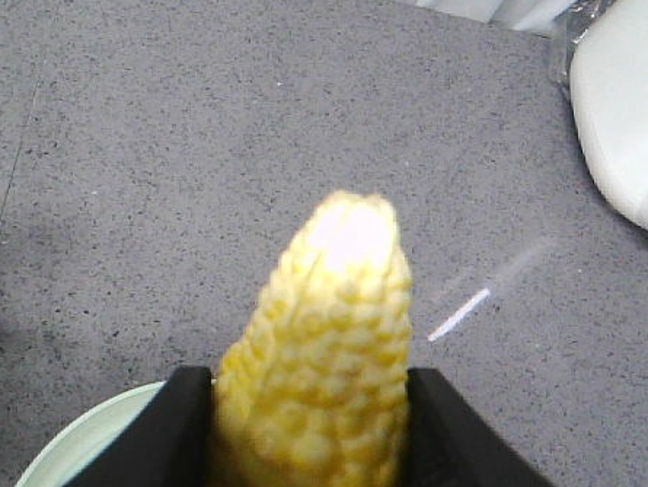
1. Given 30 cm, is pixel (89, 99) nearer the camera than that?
No.
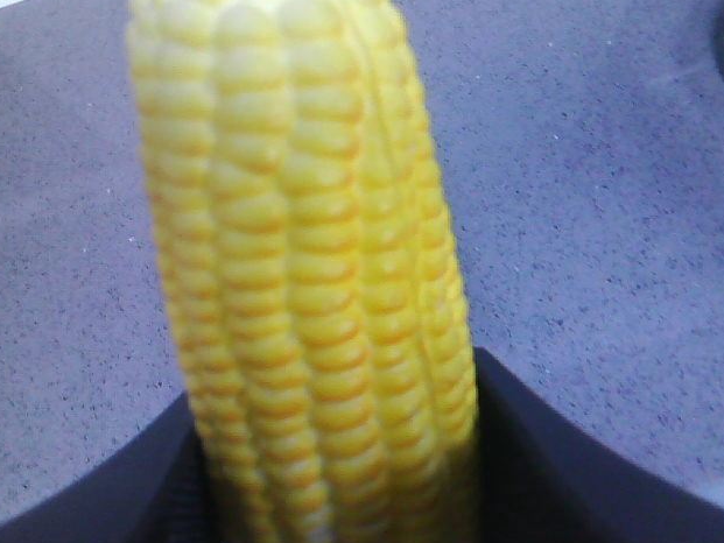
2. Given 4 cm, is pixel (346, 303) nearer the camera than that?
No.
